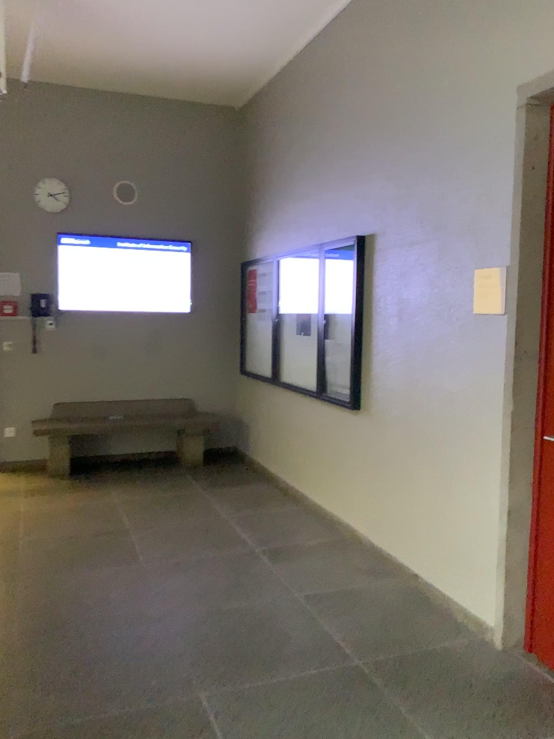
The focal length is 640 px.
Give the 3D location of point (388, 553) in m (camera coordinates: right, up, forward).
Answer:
(0.66, -1.09, 3.78)

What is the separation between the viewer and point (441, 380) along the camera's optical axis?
10.7ft

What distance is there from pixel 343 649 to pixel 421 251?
6.63 ft

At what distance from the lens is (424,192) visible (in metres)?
3.37

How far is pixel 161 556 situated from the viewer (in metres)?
3.86

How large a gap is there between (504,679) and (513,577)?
41 centimetres

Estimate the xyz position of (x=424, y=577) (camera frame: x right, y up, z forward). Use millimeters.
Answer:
(790, -1117, 3435)

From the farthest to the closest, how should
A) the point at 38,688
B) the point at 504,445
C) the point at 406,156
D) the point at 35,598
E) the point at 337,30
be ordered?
the point at 337,30, the point at 406,156, the point at 35,598, the point at 504,445, the point at 38,688

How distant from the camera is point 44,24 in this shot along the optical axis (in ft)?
12.9

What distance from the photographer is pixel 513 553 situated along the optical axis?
2.80 m

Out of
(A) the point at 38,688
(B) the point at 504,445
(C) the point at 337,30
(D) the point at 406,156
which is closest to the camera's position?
(A) the point at 38,688

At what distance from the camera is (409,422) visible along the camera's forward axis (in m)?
3.55

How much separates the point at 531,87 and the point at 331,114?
2047 mm

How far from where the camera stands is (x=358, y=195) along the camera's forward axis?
407cm

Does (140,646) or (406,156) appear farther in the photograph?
(406,156)

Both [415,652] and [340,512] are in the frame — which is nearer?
[415,652]

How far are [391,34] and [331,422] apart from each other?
8.19 ft

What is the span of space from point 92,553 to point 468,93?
329 centimetres

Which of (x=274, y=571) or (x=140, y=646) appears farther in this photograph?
(x=274, y=571)

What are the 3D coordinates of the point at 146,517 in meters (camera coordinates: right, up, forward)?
(-0.93, -1.05, 4.54)

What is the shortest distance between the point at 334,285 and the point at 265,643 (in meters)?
2.41

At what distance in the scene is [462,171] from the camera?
10.0 ft

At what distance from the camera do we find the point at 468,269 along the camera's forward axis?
304 centimetres
